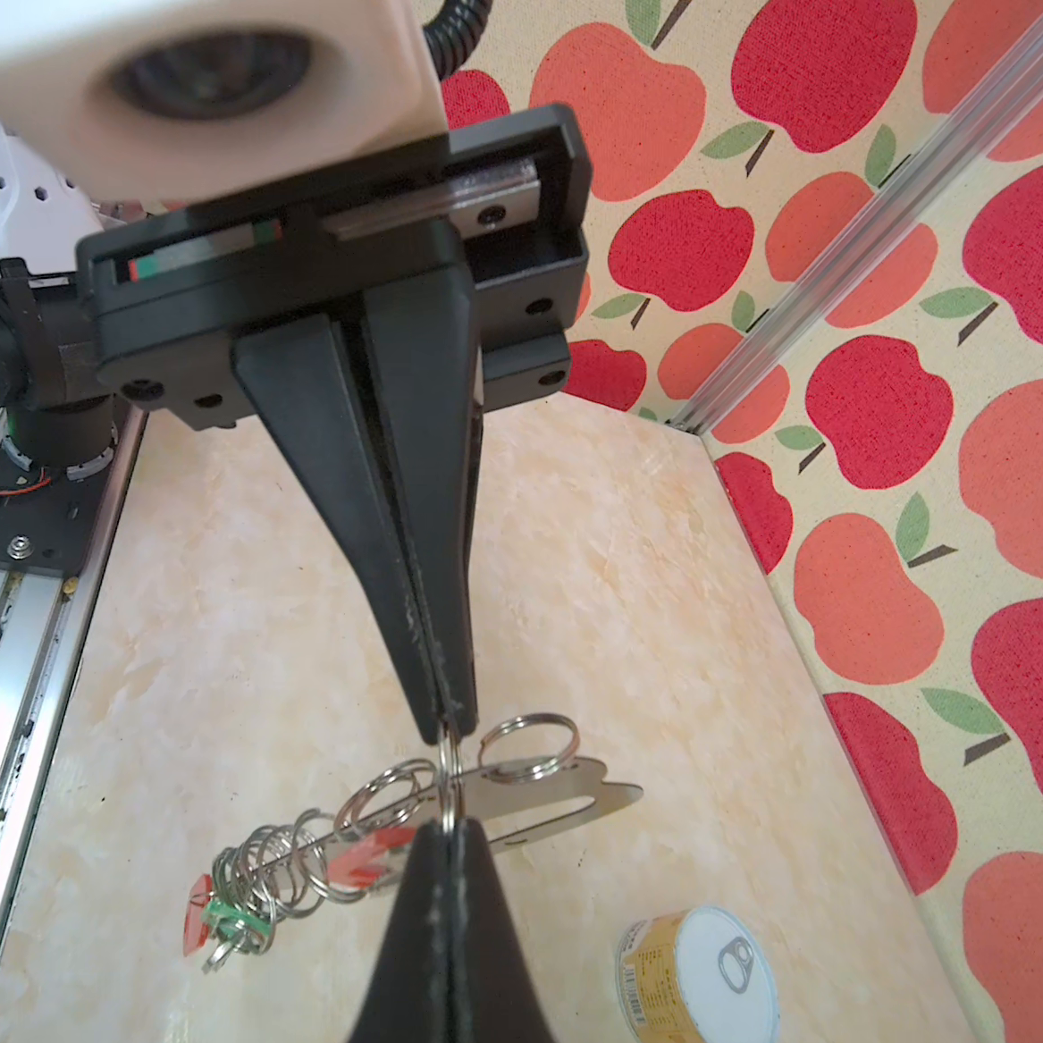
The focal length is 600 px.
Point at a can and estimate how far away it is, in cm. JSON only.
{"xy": [696, 988], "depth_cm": 35.3}
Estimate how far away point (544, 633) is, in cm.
54.1
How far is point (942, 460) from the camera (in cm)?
62.6
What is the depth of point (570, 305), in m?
0.145
